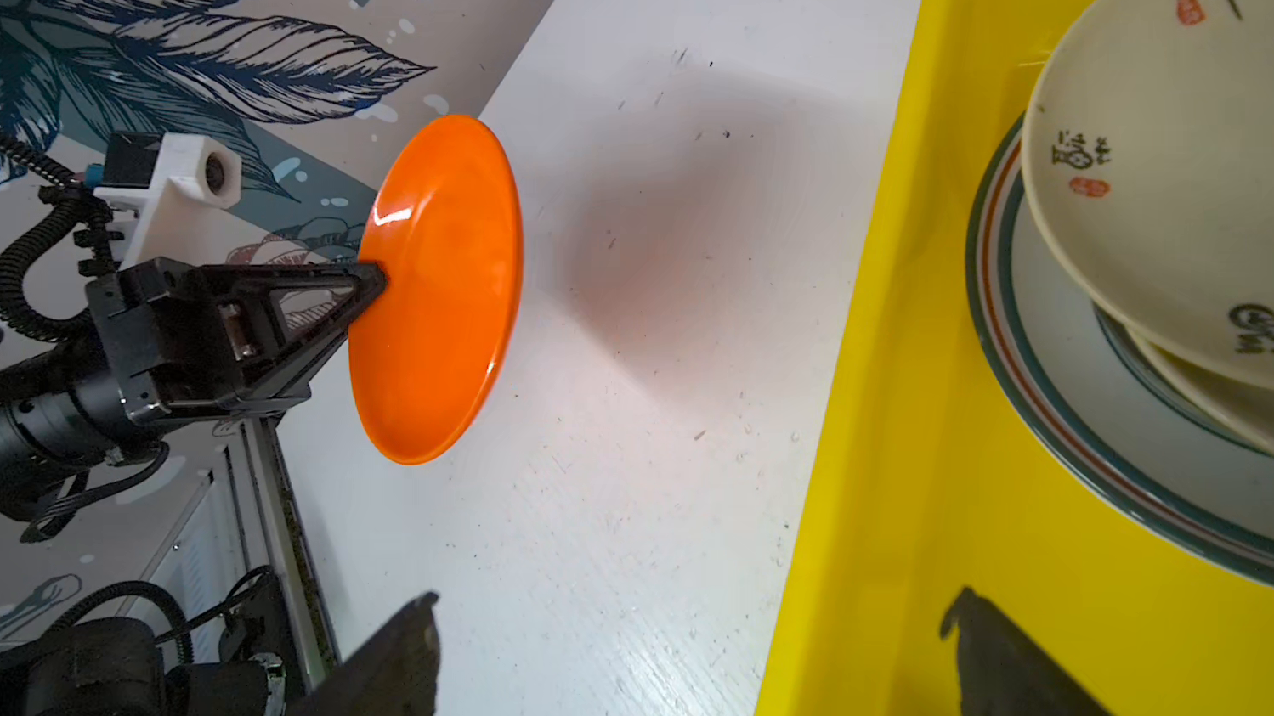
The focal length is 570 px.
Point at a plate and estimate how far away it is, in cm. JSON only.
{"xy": [443, 292], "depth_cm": 27.6}
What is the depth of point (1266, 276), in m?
0.167
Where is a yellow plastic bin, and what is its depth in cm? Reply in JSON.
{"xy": [882, 328], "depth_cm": 18.9}
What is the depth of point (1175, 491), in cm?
16.9
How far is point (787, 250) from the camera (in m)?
0.333
